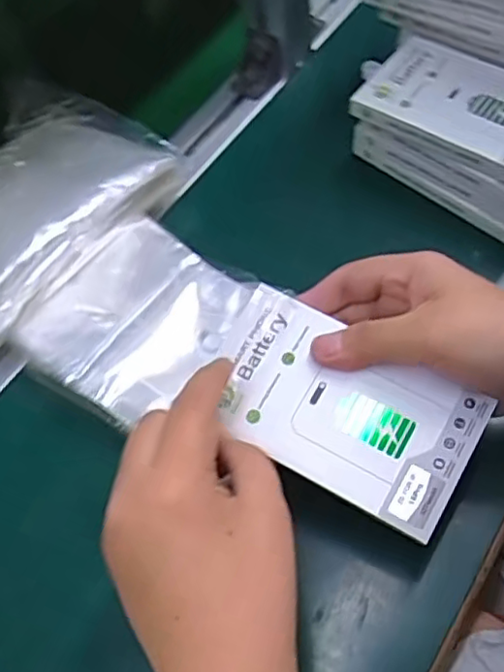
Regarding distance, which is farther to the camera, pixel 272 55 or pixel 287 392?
pixel 272 55

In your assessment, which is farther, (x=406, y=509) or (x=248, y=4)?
(x=248, y=4)

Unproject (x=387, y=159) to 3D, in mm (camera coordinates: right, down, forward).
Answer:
(97, -124, 456)

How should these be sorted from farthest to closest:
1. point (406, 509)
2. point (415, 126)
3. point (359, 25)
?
point (359, 25) → point (415, 126) → point (406, 509)

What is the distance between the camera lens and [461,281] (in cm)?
29.4

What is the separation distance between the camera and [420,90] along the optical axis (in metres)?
0.421

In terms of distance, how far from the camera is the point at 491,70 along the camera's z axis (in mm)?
422

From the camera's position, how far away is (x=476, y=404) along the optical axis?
11.55 inches

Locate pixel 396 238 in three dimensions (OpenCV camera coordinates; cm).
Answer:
(10.5, -7.0, 45.8)

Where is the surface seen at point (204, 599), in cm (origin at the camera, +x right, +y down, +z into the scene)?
(-1.7, 9.3, 21.9)

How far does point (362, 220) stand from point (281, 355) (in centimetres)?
18.9

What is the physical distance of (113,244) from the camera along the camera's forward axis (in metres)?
0.422

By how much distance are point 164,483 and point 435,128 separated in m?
0.295

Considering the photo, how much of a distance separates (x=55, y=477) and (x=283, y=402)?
0.778 ft

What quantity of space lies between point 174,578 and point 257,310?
147mm

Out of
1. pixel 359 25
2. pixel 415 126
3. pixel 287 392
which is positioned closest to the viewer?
pixel 287 392

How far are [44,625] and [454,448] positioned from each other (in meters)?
0.329

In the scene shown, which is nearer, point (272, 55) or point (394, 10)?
point (394, 10)

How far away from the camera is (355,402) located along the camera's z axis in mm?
303

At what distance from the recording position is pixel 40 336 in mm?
388

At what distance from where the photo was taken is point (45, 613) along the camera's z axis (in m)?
0.452

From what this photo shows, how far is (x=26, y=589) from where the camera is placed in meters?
0.454

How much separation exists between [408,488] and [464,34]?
313 mm
